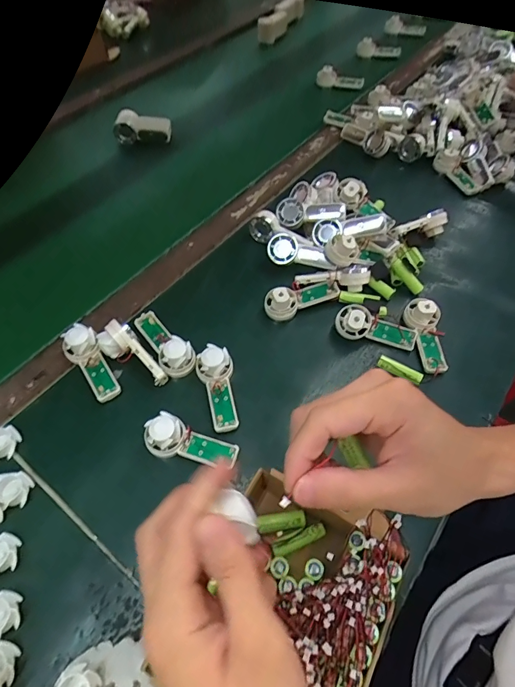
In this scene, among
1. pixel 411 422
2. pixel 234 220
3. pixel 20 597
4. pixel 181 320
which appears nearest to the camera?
pixel 411 422

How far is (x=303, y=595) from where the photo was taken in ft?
0.950

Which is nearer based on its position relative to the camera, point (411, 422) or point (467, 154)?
point (411, 422)

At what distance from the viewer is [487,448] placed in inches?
9.11

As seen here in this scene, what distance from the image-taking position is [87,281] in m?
0.764

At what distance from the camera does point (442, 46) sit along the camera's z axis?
0.750 metres

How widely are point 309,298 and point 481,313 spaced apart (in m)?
0.217

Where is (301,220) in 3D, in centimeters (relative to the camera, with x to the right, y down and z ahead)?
(5.9, -16.6, 54.0)

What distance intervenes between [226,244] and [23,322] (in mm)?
454

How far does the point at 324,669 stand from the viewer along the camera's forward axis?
269 mm

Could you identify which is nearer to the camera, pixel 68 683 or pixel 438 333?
pixel 68 683

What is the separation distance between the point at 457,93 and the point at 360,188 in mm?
308

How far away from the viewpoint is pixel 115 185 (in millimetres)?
726

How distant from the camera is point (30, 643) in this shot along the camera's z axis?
1.043 feet

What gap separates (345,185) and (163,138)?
1.133 ft

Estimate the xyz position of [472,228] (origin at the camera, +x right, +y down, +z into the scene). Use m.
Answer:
(0.310, -0.166, 0.579)

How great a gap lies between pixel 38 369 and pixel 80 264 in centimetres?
36.6

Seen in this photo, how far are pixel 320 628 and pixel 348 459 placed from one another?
0.432ft

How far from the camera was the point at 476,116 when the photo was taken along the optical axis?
0.619 m

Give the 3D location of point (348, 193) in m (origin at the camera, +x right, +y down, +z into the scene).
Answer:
(0.122, -0.200, 0.537)

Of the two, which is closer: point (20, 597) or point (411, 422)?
point (411, 422)

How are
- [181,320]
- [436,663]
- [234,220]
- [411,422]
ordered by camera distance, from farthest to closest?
[234,220] > [181,320] > [436,663] > [411,422]

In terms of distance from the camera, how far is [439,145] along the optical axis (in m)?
0.621
